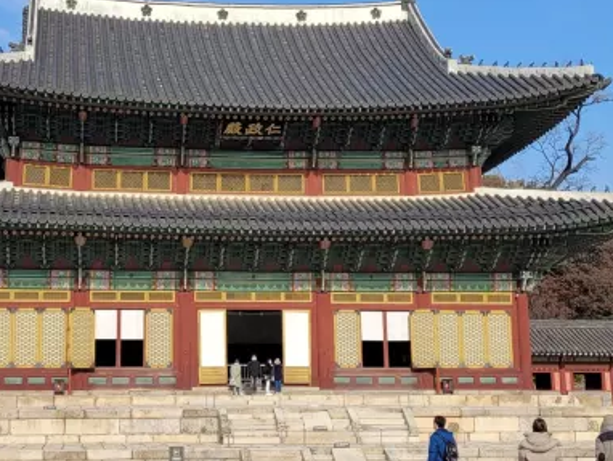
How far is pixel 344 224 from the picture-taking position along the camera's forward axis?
33046mm

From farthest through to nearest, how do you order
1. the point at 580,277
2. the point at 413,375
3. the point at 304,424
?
1. the point at 580,277
2. the point at 413,375
3. the point at 304,424

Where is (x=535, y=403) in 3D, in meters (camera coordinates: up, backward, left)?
(-4.90, -31.96, -6.44)

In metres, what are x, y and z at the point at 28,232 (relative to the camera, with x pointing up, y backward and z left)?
(-0.05, -30.53, 7.88)

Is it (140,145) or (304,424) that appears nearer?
(304,424)

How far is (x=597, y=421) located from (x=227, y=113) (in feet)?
46.2

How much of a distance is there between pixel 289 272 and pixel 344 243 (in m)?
2.00

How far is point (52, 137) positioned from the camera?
112 feet

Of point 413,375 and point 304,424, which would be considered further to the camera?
point 413,375

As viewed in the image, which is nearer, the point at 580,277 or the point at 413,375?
the point at 413,375

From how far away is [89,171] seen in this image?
34.5 m

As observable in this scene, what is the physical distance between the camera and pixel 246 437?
88.8 feet

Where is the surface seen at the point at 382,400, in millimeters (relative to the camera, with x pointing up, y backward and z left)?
(-4867, -31970, -2151)

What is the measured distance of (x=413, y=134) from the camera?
3604 centimetres

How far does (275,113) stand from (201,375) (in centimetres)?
845

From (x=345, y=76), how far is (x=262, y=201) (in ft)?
19.9

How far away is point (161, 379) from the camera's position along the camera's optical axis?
32669 mm

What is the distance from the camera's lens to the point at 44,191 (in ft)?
110

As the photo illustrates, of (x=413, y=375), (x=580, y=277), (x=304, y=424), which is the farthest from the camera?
(x=580, y=277)

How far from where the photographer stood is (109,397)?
3092cm

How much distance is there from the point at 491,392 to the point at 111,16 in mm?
19735

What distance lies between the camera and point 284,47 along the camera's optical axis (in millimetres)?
40770

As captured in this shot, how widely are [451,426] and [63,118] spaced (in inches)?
597
